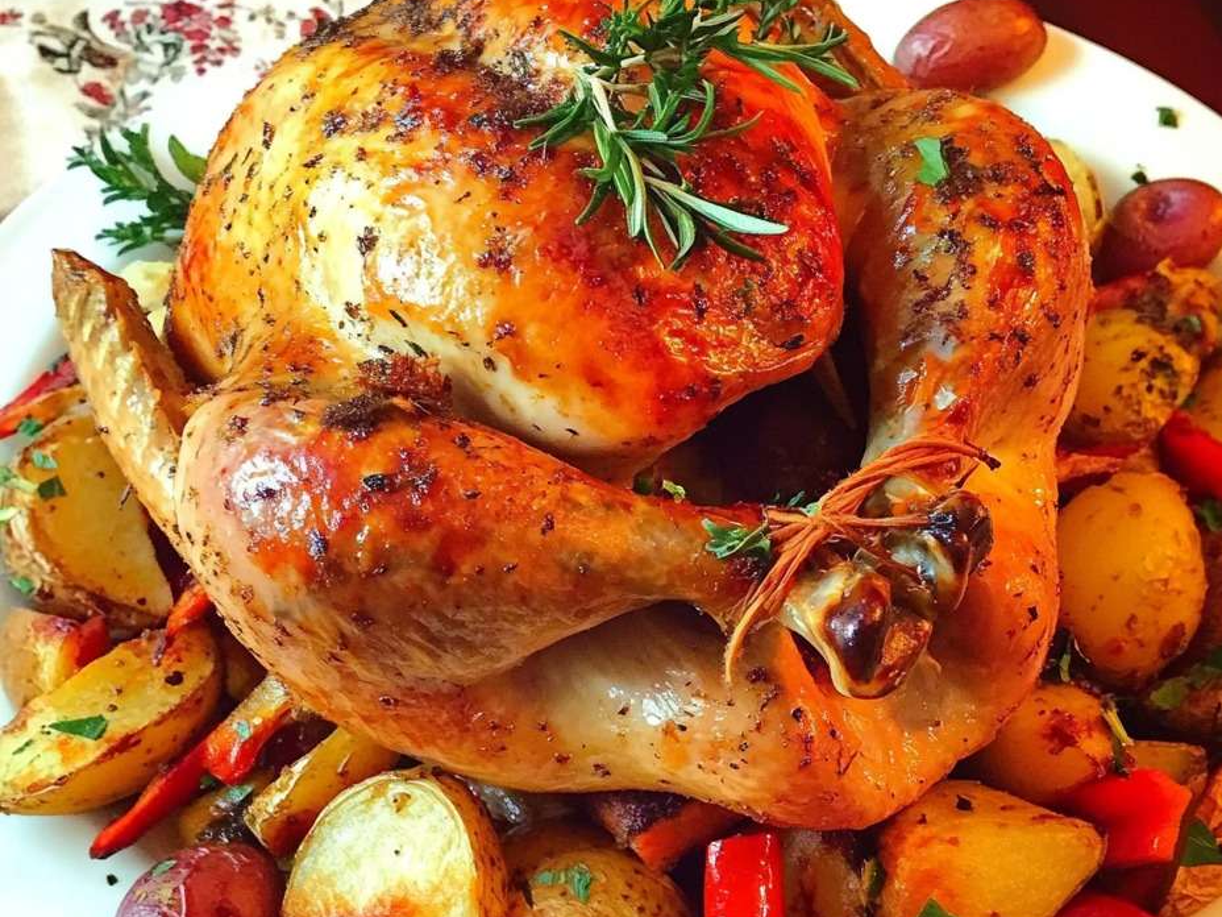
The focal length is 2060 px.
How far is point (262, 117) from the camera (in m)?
0.461
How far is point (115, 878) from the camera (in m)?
0.472
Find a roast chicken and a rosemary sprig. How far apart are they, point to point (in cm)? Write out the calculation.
Roast chicken: pixel (573, 362), depth ≈ 41.0 cm
Rosemary sprig: pixel (670, 82), depth ≈ 41.7 cm
Difference across the image ≈ 6.0 cm
Depth difference = 41.7 - 41.0 = 0.7 cm
Distance = sqrt(difference across the image^2 + depth difference^2) = sqrt(6.0^2 + 0.7^2) = 6.0 cm
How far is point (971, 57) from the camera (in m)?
0.580
